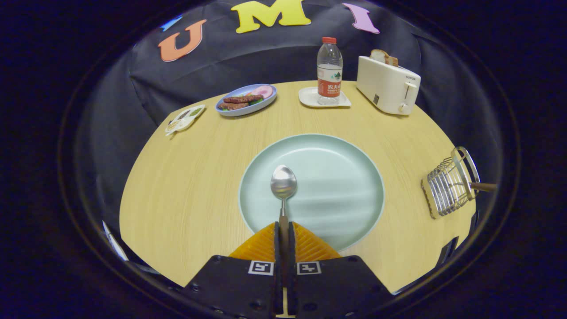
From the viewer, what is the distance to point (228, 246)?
0.528ft

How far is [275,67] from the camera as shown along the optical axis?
1.778 feet

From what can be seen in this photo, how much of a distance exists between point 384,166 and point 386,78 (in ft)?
0.85

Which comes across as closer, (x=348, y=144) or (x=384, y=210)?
(x=384, y=210)

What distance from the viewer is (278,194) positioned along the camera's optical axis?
202 millimetres

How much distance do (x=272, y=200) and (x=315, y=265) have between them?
0.15 metres

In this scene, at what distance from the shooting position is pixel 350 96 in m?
0.39

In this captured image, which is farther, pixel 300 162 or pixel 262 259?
pixel 300 162

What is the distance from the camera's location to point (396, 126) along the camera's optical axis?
285mm

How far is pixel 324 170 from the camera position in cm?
23.0

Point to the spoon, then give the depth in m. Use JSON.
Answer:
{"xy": [283, 184], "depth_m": 0.213}

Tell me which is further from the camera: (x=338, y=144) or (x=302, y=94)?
(x=302, y=94)

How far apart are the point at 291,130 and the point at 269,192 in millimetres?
173

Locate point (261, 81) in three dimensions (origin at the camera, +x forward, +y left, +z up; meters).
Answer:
(0.603, 0.135, 0.470)

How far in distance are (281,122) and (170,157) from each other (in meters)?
0.34

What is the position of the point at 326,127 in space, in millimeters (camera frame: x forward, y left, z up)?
(307, -88, 89)

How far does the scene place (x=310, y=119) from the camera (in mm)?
332

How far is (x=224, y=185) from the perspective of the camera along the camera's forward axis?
0.769 ft

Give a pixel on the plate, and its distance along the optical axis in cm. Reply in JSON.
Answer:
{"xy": [336, 177], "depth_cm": 21.9}
